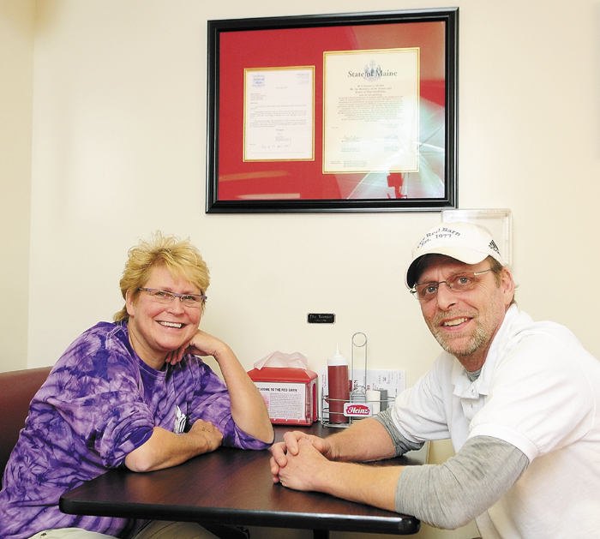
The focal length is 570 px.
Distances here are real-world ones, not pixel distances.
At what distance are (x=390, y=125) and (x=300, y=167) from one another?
14.4 inches

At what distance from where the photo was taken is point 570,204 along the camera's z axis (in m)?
2.01

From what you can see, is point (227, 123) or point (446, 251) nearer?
point (446, 251)

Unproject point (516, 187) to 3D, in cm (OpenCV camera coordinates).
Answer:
(77, -29, 204)

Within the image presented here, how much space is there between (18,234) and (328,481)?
67.5 inches

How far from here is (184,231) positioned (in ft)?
7.33

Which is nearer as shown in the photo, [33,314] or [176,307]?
[176,307]

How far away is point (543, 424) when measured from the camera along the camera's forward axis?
3.40 ft

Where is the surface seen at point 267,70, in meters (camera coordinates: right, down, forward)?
(-0.13, -0.76, 2.19)

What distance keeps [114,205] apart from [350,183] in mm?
946

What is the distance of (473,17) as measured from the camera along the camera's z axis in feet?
6.80

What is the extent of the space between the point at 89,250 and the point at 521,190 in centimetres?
167

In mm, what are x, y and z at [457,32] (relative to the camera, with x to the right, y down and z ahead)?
(568, -854, 2062)

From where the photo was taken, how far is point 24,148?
2293 mm

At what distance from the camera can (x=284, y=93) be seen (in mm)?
2176

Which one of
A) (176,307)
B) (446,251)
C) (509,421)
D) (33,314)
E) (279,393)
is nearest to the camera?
(509,421)

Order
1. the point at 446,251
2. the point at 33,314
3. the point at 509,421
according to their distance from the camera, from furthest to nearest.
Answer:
the point at 33,314, the point at 446,251, the point at 509,421

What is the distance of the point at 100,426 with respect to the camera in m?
1.35

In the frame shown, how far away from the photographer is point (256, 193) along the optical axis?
2.19 meters

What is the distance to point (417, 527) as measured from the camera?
1.04 meters

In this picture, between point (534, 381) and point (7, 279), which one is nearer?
point (534, 381)

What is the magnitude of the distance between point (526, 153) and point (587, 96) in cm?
28

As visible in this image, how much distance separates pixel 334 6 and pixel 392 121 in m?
0.49
